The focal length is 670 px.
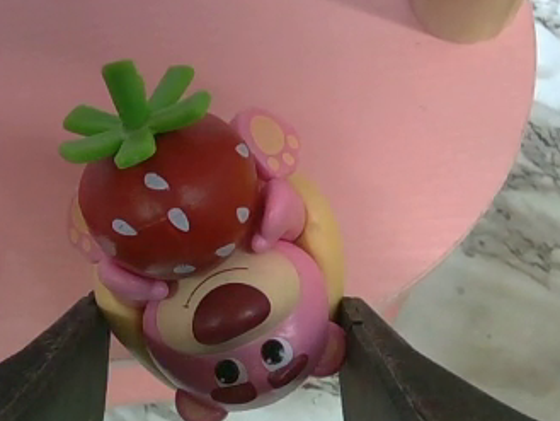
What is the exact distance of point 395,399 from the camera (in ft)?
0.296

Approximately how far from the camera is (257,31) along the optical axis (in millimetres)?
191

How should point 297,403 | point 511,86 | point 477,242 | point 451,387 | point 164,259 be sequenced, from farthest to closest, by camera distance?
point 477,242 → point 297,403 → point 511,86 → point 164,259 → point 451,387

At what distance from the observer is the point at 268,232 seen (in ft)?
0.410

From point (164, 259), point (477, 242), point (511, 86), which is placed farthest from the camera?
point (477, 242)

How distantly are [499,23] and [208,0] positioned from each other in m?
0.081

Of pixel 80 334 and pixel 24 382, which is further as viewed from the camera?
pixel 80 334

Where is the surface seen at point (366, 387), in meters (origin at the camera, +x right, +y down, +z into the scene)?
(0.014, 0.030, 0.112)

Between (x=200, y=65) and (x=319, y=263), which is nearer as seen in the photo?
(x=319, y=263)

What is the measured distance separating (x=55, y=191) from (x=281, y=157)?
0.248 feet

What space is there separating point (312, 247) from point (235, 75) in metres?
0.071

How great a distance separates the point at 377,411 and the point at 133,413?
0.892 ft

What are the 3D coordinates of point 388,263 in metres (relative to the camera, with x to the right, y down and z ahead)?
(0.027, 0.013, 0.170)

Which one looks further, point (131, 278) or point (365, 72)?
point (365, 72)

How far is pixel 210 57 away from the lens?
0.189 m

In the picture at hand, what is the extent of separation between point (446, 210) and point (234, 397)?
7.8cm

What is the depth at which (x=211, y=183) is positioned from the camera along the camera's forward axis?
0.115 metres

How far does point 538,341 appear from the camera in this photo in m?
0.353

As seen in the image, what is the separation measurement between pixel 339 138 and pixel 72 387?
99 millimetres

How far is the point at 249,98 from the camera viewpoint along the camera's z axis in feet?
0.603

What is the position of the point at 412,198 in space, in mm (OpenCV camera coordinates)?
(34, -3, 175)

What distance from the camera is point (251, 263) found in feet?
0.411

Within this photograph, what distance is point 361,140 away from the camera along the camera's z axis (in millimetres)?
180
